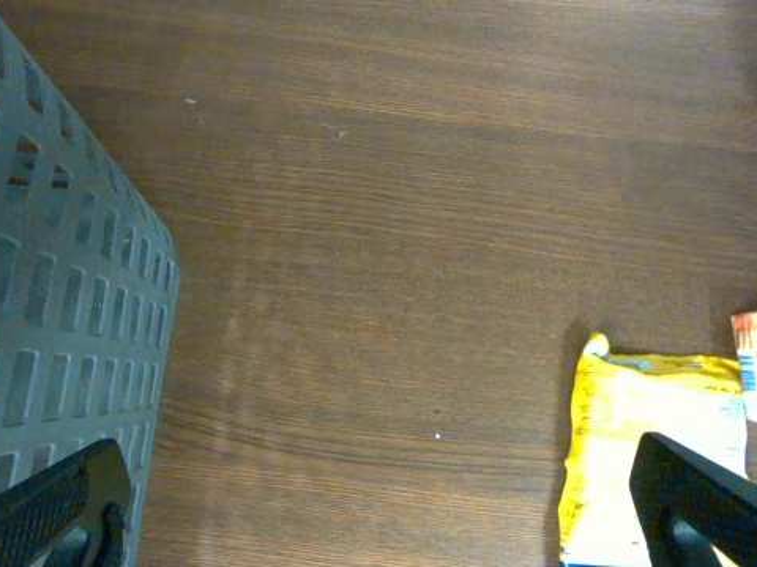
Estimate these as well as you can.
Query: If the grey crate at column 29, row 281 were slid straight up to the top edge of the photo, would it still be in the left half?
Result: yes
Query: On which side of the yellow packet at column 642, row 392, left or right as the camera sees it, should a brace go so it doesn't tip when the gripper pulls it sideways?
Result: left
